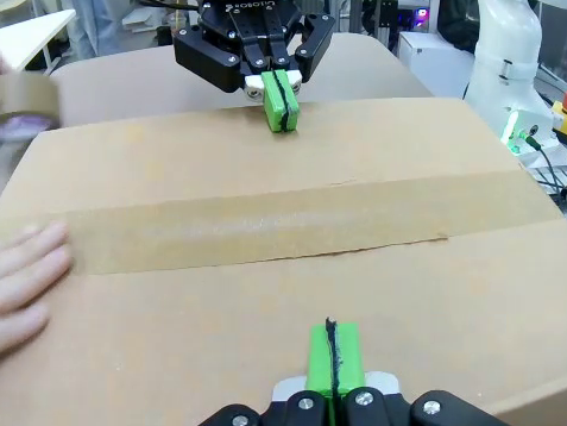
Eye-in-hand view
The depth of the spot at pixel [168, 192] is 9.5 inches.
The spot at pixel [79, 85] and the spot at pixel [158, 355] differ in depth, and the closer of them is the spot at pixel [158, 355].
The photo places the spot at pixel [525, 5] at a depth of 22.6 inches.
